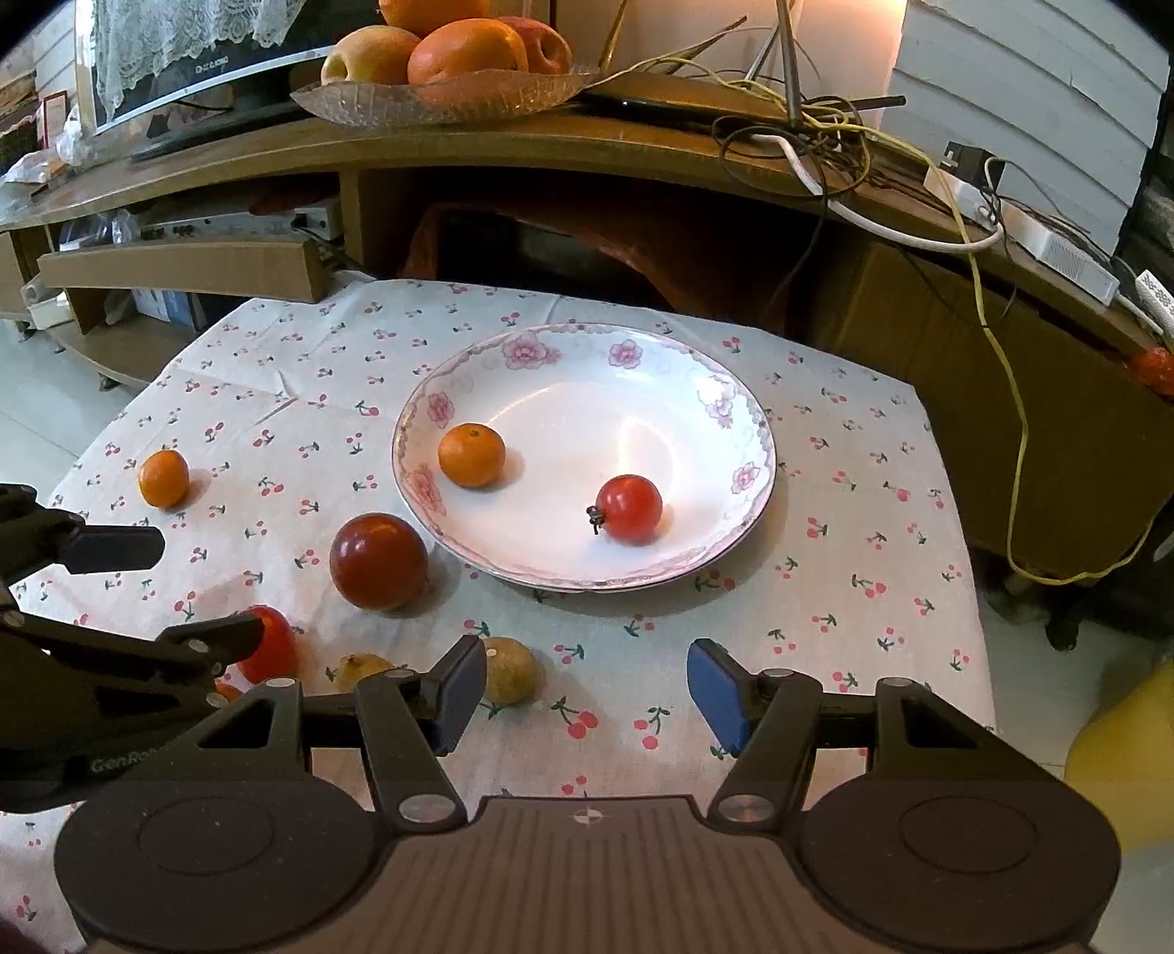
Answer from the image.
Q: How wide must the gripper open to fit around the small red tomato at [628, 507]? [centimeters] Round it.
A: 3 cm
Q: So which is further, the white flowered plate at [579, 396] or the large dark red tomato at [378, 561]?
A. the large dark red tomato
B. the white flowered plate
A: B. the white flowered plate
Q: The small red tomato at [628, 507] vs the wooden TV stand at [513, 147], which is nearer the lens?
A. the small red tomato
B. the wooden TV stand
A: A. the small red tomato
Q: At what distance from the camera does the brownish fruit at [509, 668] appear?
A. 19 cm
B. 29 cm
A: A. 19 cm
